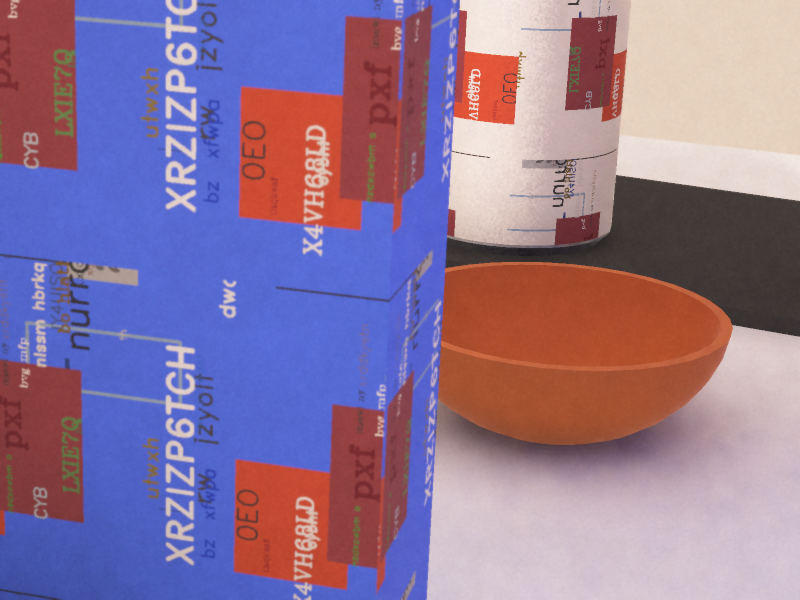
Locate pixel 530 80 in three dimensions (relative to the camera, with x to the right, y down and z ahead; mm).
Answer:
(44, -74, 538)

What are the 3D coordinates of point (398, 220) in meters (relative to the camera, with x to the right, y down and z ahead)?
(0.000, -0.011, 0.214)

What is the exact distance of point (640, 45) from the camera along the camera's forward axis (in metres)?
2.787

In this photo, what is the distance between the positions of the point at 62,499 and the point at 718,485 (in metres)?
0.204

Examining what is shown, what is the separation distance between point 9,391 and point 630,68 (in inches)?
104.09

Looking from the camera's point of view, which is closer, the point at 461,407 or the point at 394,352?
the point at 394,352

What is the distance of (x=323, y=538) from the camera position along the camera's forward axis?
227 mm

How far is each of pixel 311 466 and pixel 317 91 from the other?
5.3 centimetres

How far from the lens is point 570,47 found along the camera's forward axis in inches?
21.16

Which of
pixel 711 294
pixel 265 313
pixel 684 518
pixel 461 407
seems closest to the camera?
pixel 265 313

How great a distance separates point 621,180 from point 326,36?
48.5 centimetres

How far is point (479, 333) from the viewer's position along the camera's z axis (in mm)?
457

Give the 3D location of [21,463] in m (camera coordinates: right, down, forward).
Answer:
(-0.056, 0.024, 0.236)

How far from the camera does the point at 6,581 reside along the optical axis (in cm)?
24.3

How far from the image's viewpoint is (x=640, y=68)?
2799mm

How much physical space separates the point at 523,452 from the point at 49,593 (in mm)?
187

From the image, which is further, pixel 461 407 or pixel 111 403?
pixel 461 407

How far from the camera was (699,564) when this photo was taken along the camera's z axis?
353 millimetres

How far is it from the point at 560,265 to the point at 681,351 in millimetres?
47

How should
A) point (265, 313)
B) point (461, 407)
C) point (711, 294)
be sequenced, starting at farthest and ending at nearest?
point (711, 294), point (461, 407), point (265, 313)

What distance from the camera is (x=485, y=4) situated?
534mm

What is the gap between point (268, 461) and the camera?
22.6 cm
